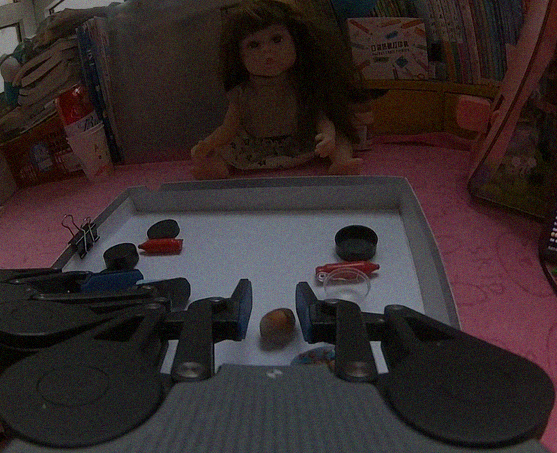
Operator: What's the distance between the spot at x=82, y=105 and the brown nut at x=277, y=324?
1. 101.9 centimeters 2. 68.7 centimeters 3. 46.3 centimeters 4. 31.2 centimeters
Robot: 3. 46.3 centimeters
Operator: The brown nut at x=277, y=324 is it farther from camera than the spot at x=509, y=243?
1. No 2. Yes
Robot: 1. No
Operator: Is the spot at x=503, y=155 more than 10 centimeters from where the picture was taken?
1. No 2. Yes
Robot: 2. Yes
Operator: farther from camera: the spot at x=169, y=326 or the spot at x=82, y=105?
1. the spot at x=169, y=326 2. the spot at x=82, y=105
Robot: 2. the spot at x=82, y=105
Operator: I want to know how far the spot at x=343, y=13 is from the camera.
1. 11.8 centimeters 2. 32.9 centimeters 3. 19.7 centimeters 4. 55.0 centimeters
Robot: 2. 32.9 centimeters
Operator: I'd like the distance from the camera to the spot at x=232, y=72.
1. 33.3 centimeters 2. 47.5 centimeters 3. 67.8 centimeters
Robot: 1. 33.3 centimeters
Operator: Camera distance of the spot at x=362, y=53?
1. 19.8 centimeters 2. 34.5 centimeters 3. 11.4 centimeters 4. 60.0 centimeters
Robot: 2. 34.5 centimeters
